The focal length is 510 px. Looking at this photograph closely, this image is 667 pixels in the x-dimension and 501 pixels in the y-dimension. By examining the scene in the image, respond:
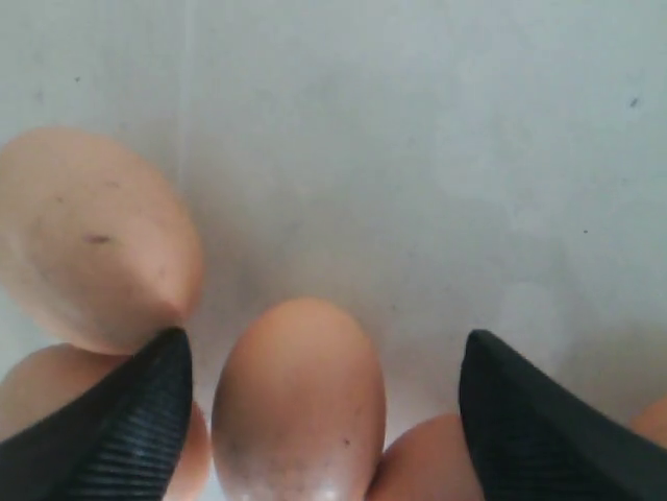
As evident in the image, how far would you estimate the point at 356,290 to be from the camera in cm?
14.7

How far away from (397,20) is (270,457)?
10.7cm

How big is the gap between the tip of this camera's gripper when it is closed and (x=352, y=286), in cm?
3.1

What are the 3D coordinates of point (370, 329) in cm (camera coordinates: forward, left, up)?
(14.9, -1.1, -2.9)

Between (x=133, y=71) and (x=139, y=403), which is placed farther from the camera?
(x=133, y=71)

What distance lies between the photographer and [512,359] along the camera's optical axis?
0.332 ft

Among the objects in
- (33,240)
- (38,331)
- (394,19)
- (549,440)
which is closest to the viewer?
(549,440)

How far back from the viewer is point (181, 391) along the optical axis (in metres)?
0.110

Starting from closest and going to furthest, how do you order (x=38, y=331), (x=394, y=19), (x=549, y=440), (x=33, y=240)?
(x=549, y=440)
(x=33, y=240)
(x=394, y=19)
(x=38, y=331)

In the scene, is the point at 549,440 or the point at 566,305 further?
the point at 566,305

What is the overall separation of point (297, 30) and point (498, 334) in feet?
0.326

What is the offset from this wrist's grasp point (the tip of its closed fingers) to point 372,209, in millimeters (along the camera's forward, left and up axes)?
(22, -12, 37)

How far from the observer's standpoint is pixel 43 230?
0.104 metres

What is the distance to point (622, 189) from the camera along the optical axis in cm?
13.4

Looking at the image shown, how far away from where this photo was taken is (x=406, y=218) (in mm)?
141

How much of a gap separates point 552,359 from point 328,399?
0.238 ft

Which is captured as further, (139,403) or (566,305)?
(566,305)

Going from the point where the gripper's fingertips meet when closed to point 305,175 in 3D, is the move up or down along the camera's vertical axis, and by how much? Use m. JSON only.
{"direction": "up", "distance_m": 0.046}

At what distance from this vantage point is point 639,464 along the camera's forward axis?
68 mm

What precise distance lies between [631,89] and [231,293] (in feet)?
0.390

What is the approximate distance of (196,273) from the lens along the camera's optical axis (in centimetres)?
12.3

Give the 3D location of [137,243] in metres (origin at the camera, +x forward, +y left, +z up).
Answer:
(0.109, 0.041, -0.003)

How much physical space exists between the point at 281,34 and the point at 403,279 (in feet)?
0.242

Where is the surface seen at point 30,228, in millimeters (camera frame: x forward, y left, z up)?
(104, 61, 0)

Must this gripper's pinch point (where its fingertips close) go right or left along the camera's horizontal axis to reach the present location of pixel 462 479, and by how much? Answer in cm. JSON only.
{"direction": "right", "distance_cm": 2.8}

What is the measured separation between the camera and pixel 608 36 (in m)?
0.127

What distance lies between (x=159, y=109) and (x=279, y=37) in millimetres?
39
